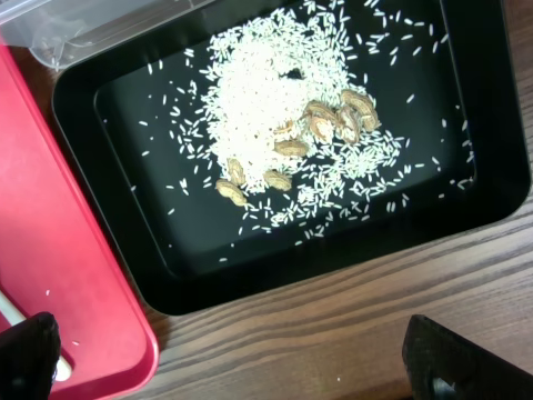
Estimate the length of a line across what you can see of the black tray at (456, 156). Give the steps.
Physical size ≈ 26.9 cm
Edge pixels: (90, 191), (510, 65)
Size in pixels = √((510 − 90)² + (191 − 65)²) = 438 px
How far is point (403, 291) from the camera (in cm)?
29.0
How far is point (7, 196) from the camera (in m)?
0.291
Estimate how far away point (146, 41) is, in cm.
23.4
